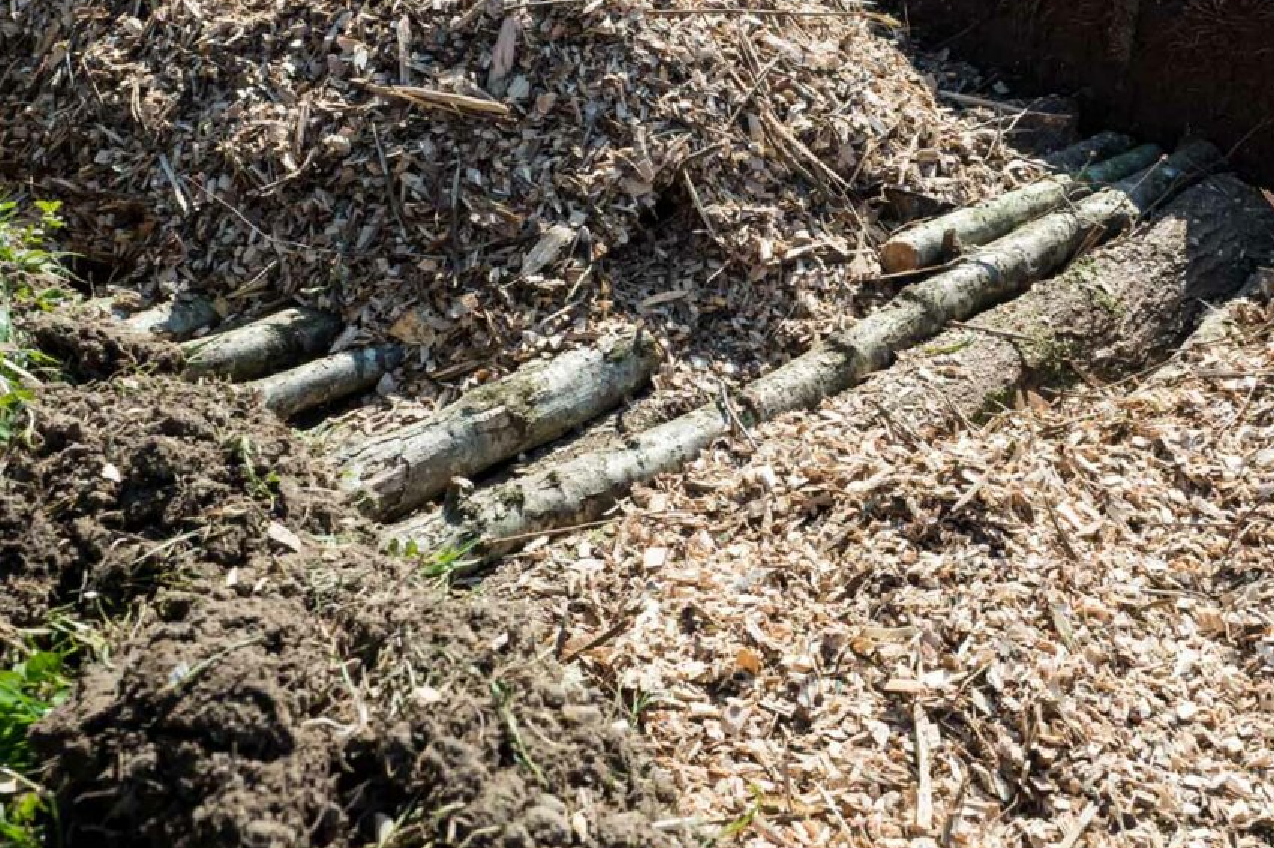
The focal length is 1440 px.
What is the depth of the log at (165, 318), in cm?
436.3
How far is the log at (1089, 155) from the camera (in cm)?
573.0
